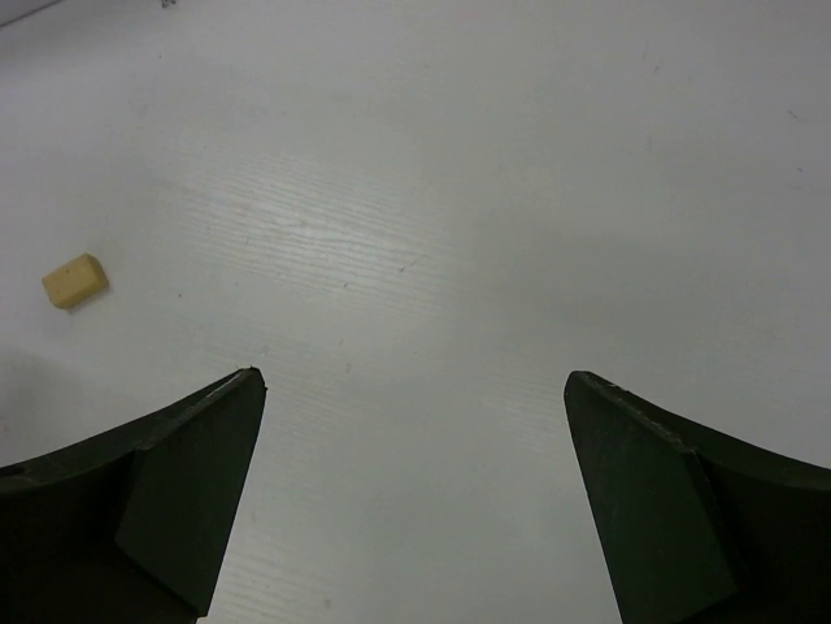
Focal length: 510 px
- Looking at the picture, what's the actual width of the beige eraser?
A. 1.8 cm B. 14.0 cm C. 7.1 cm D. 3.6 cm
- D. 3.6 cm
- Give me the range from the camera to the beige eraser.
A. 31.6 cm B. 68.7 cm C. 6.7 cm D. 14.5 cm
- A. 31.6 cm
